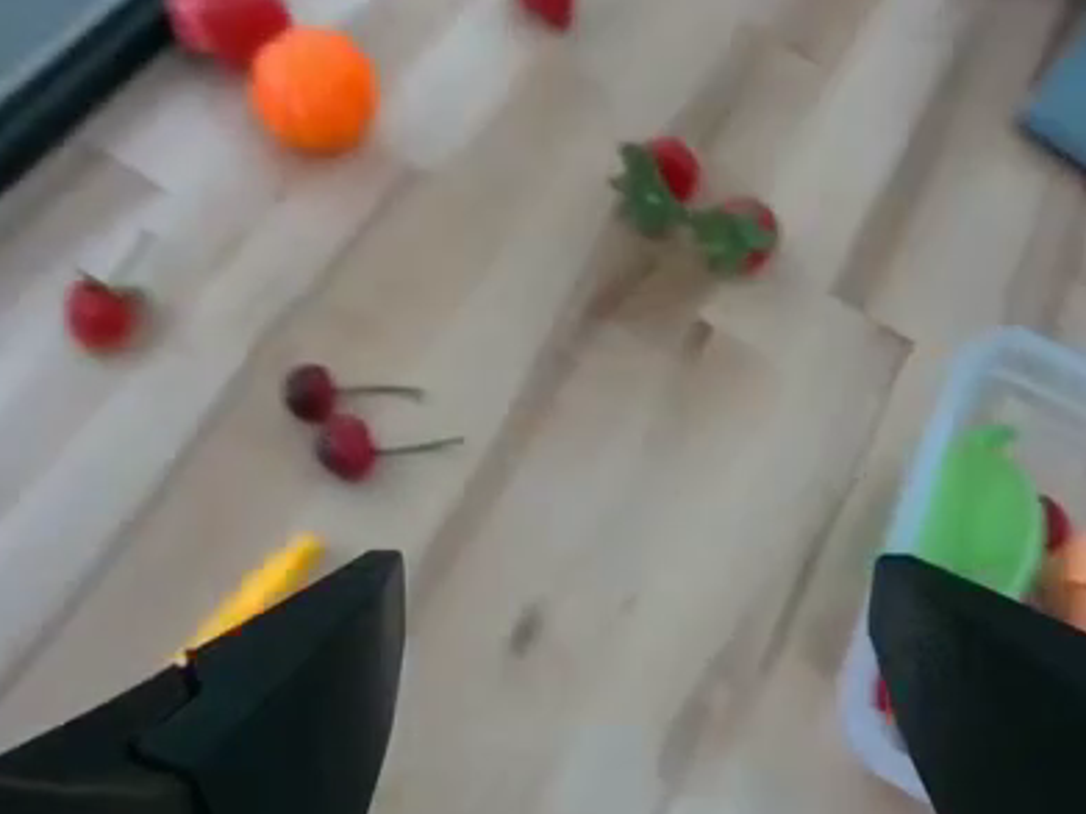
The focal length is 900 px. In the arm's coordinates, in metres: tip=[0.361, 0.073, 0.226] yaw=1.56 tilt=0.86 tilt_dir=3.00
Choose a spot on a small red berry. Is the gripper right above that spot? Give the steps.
Small red berry: at (345, 448)
Where the gripper would land: (497, 806)
Offset right in the image ≈ -0.061 m
Offset up in the image ≈ 0.116 m
Image right, in the arm's axes = (cos(yaw), sin(yaw)) = (cos(1.56), sin(1.56)) = (0.011, 1.000)
Image up, in the arm's axes = (-sin(yaw), cos(yaw)) = (-1.000, 0.011)
Move = offset right × image right + offset up × image up = -0.061 × (0.011, 1.000) + 0.116 × (-1.000, 0.011) = (-0.117, -0.060) m
New position = tip + move = (0.361, 0.073) + (-0.117, -0.060) = (0.244, 0.013) m
Length of the move = √((-0.117)² + (-0.060)²) = 0.131 m
Lined up (within 0.02 m)? 0.131 ≥ 0.02, so no
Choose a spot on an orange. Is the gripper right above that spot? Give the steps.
Orange: at (315, 87)
Where the gripper would land: (497, 806)
Offset right in the image ≈ -0.089 m
Offset up in the image ≈ 0.269 m
Image right, in the arm's axes = (cos(yaw), sin(yaw)) = (cos(1.56), sin(1.56)) = (0.011, 1.000)
Image up, in the arm's axes = (-sin(yaw), cos(yaw)) = (-1.000, 0.011)
Move = offset right × image right + offset up × image up = -0.089 × (0.011, 1.000) + 0.269 × (-1.000, 0.011) = (-0.270, -0.086) m
New position = tip + move = (0.361, 0.073) + (-0.270, -0.086) = (0.091, -0.013) m
Length of the move = √((-0.270)² + (-0.086)²) = 0.283 m
Lined up (within 0.02 m)? 0.283 ≥ 0.02, so no
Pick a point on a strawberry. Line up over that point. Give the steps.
Strawberry: at (734, 229)
Where the gripper would land: (497, 806)
Offset right in the image ≈ 0.089 m
Offset up in the image ≈ 0.221 m
Image right, in the arm's axes = (cos(yaw), sin(yaw)) = (cos(1.56), sin(1.56)) = (0.011, 1.000)
Image up, in the arm's axes = (-sin(yaw), cos(yaw)) = (-1.000, 0.011)
Move = offset right × image right + offset up × image up = 0.089 × (0.011, 1.000) + 0.221 × (-1.000, 0.011) = (-0.220, 0.091) m
New position = tip + move = (0.361, 0.073) + (-0.220, 0.091) = (0.141, 0.164) m
Length of the move = √((-0.220)² + 0.091²) = 0.238 m
Lined up before moving (within 0.02 m)? 0.238 ≥ 0.02, so no
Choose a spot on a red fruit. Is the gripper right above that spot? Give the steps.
Red fruit: at (229, 12)
Where the gripper would land: (497, 806)
Offset right in the image ≈ -0.129 m
Offset up in the image ≈ 0.306 m
Image right, in the arm's axes = (cos(yaw), sin(yaw)) = (cos(1.56), sin(1.56)) = (0.011, 1.000)
Image up, in the arm's axes = (-sin(yaw), cos(yaw)) = (-1.000, 0.011)
Move = offset right × image right + offset up × image up = -0.129 × (0.011, 1.000) + 0.306 × (-1.000, 0.011) = (-0.307, -0.126) m
New position = tip + move = (0.361, 0.073) + (-0.307, -0.126) = (0.054, -0.053) m
Length of the move = √((-0.307)² + (-0.126)²) = 0.332 m
Lined up (within 0.02 m)? 0.332 ≥ 0.02, so no
